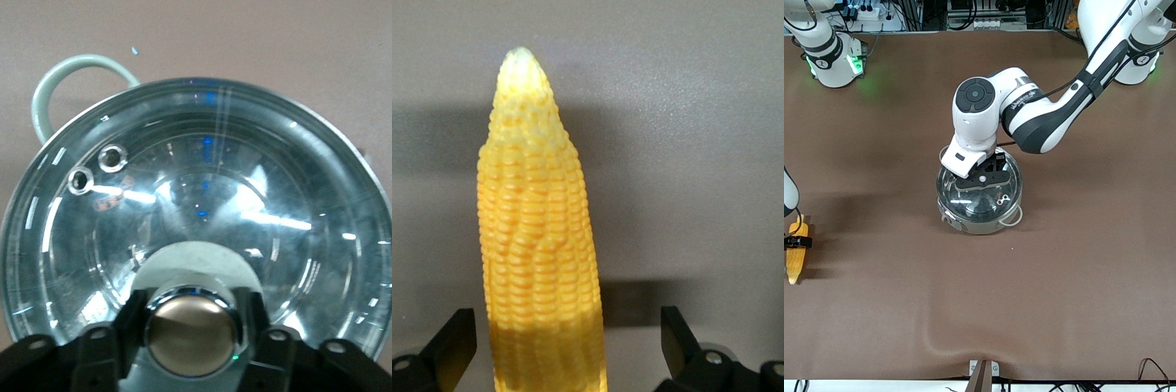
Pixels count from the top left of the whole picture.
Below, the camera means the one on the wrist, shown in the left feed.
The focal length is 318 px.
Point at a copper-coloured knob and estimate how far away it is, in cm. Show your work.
Pixel: (190, 336)
Endpoints: (155, 311), (227, 360)
Size in pixels = √((227 − 155)² + (360 − 311)²) = 87 px
Physical size ≈ 3.8 cm
Depth = focal length × physical size ÷ size in pixels = 318 × 3.8 ÷ 87 = 13.9 cm
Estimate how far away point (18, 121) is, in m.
0.308
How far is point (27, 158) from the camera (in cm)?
31.3
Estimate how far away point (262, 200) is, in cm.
20.6
